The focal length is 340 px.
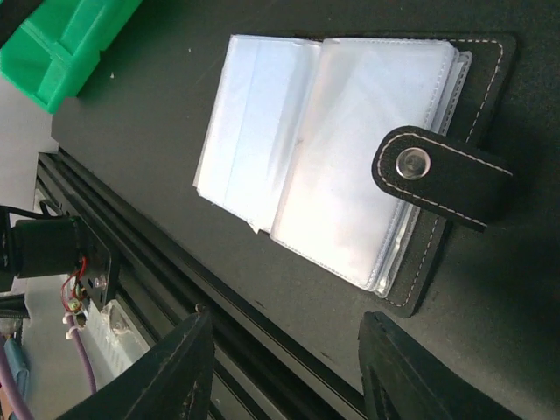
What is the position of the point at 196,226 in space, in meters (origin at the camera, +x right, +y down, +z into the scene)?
(-0.055, 0.010, 0.238)

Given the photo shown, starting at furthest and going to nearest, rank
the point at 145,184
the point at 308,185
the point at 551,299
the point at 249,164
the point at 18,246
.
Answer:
the point at 18,246 > the point at 145,184 > the point at 249,164 > the point at 308,185 > the point at 551,299

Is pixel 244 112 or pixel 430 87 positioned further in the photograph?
pixel 244 112

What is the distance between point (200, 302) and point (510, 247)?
7.45 inches

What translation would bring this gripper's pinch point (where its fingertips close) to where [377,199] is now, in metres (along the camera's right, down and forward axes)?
(0.036, -0.038, 0.036)

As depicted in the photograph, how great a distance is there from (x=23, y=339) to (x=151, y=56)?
0.649 metres

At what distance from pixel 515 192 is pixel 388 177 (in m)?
0.042

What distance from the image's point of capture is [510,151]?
0.357 feet

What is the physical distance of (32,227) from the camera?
34.8 cm

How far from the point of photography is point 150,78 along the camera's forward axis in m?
0.293

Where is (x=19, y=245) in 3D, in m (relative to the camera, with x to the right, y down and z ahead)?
(-0.254, 0.034, 0.335)

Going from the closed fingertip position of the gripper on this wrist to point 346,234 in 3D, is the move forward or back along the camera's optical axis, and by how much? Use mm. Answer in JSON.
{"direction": "forward", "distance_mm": 45}

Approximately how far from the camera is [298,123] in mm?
157

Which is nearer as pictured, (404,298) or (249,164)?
(404,298)

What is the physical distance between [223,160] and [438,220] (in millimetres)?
121

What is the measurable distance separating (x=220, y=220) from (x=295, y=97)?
0.308ft

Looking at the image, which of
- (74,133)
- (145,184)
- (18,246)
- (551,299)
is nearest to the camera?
(551,299)

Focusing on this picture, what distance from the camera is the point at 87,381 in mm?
388

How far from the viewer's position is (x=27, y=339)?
62.7cm

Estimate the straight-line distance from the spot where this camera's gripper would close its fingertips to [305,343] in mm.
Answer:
79

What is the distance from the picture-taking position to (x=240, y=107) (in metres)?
0.187

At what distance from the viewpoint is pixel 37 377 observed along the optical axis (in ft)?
1.855

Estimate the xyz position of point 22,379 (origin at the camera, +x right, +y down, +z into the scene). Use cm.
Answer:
(-45.2, 29.9, 60.3)

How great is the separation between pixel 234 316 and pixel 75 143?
0.368 metres

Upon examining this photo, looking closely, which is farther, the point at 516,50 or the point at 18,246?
the point at 18,246

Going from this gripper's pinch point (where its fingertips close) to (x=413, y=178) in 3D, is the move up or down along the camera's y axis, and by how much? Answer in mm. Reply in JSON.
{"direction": "up", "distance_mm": 43}

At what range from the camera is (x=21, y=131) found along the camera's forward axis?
22.47 inches
